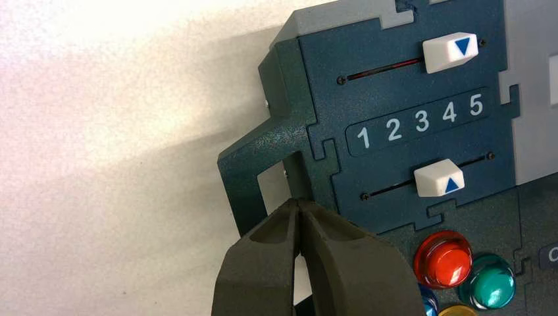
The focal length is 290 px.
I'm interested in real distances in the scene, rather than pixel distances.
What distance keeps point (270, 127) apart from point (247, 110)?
84 mm

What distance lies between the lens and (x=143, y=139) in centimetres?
19.8

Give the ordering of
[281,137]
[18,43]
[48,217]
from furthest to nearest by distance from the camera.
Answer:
[48,217] > [18,43] > [281,137]

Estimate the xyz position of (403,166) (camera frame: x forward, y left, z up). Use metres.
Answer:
(0.138, -0.061, -0.003)

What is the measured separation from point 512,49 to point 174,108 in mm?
196

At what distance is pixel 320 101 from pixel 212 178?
0.115 metres

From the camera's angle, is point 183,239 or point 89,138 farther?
point 183,239

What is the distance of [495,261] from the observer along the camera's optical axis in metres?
0.155

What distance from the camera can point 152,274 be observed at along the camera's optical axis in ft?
0.708

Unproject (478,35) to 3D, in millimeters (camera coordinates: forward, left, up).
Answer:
(132, -93, 58)

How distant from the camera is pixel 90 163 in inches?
7.68

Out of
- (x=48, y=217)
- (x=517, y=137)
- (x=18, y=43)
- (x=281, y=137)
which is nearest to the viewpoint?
(x=281, y=137)

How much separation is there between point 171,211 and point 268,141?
0.122 meters

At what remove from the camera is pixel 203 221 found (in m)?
0.214

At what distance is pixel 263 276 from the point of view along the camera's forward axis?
0.071 meters

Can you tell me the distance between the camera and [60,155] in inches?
7.52

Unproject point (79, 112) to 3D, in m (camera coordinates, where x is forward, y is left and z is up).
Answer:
(0.188, 0.132, 0.031)

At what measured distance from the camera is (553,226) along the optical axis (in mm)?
162

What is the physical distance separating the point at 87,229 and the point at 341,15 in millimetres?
214

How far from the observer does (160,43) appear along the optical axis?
0.187 m

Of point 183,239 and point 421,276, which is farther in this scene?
point 183,239

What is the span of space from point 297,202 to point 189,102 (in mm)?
113

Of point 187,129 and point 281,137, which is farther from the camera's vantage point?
point 187,129
